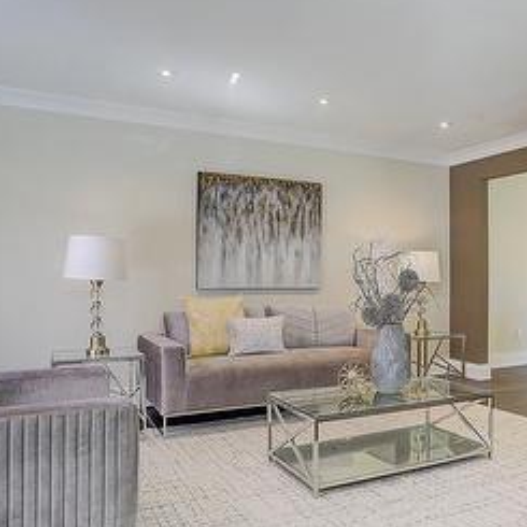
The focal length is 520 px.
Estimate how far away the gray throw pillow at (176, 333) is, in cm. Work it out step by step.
Edges: (183, 311), (187, 353)
Actual size ~ 36.4 cm
Apparent size = sqrt((187 - 183)**2 + (353 - 311)**2) = 42 px
Depth = focal length * actual size / apparent size = 520 * 36.4 / 42 = 450.7 cm
